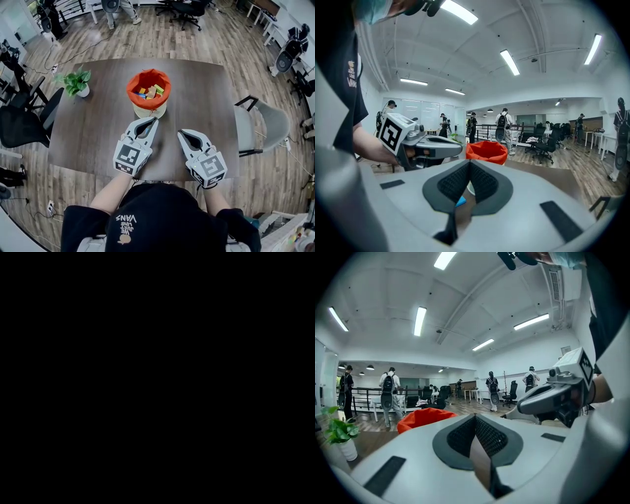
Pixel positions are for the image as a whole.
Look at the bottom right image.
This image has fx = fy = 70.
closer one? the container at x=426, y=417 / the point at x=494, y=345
The container at x=426, y=417.
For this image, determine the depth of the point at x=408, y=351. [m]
Approximately 2.650 m.
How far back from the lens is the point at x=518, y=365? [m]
Approximately 3.280 m.
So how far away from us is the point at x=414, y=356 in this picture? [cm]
Approximately 283.3 cm.
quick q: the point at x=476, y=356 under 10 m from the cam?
Yes.
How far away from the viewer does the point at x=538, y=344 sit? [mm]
Approximately 2536 mm.
